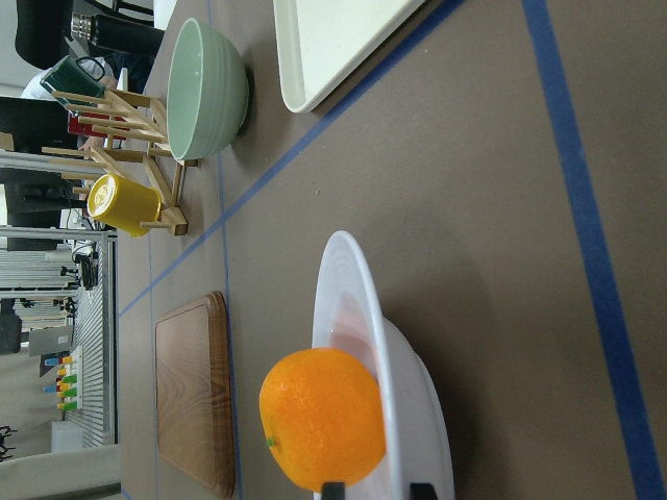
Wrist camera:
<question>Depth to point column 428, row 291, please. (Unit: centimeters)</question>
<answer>Depth: 24.9 centimeters.</answer>
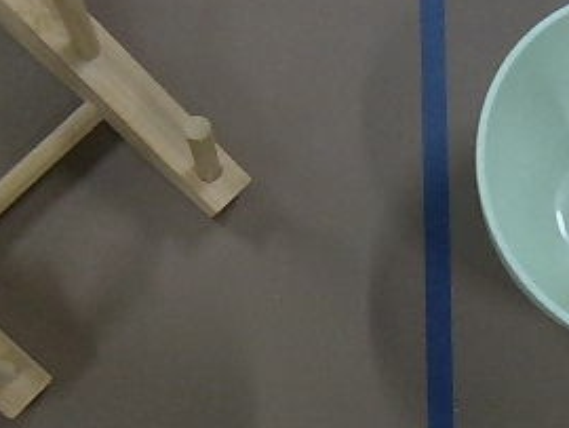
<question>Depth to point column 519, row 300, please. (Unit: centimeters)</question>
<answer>Depth: 36.8 centimeters.</answer>
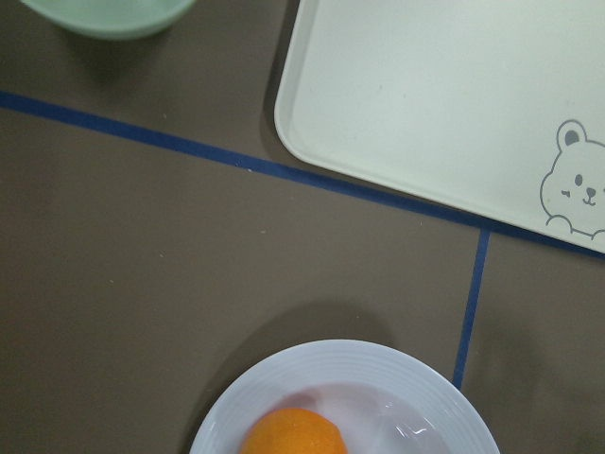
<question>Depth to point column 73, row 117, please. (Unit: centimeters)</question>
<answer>Depth: 28.9 centimeters.</answer>
